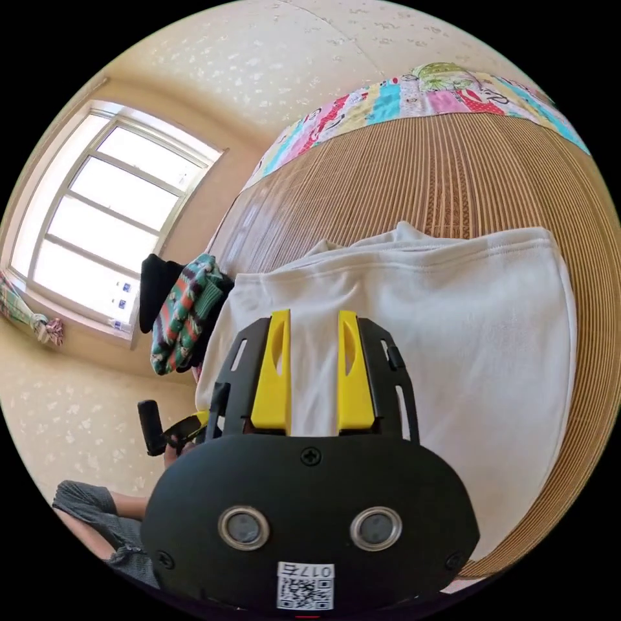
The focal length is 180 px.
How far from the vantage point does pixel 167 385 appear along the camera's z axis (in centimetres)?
143.9

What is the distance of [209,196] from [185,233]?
40.2cm

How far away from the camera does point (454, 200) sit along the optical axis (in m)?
0.18

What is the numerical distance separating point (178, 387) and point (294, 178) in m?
2.07

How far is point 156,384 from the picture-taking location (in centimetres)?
134.4

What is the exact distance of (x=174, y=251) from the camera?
1274 mm

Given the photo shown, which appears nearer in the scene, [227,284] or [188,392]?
[227,284]

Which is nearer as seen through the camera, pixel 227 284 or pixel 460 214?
pixel 460 214

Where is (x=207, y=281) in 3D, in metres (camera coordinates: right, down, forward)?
(-0.302, -0.105, 0.476)

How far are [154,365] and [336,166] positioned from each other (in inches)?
30.35

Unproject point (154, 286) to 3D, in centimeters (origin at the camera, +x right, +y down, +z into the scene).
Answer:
(-64.2, -12.8, 57.1)

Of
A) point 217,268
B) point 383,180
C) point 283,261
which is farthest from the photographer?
point 217,268

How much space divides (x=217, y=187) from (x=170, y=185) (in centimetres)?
50.7

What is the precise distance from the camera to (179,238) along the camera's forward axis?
4.131ft

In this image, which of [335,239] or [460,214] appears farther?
[335,239]

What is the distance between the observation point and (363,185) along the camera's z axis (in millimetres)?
308

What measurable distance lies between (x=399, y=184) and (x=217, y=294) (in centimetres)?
50.1

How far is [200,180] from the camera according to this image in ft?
3.81

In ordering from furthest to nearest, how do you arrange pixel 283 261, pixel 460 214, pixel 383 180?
1. pixel 283 261
2. pixel 383 180
3. pixel 460 214

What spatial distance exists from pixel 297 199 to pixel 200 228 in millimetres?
1375

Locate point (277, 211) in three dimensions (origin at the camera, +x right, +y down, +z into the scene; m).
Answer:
(-0.108, -0.336, 0.516)

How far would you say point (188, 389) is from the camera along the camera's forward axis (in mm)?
1589

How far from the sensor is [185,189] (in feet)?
4.13
